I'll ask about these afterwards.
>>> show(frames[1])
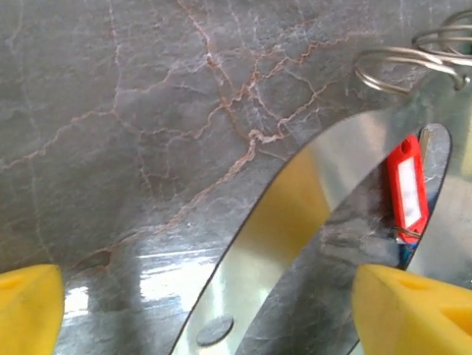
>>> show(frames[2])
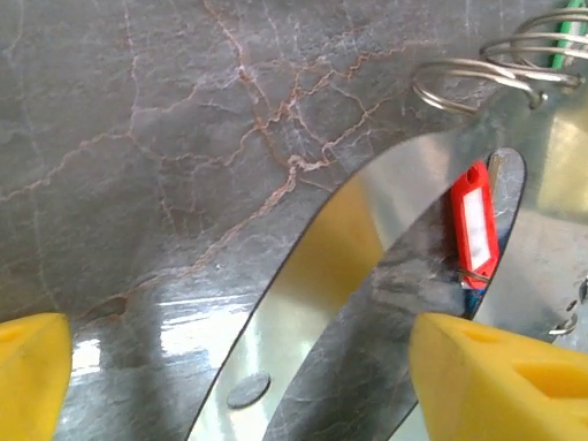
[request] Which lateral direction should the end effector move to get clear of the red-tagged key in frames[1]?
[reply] left
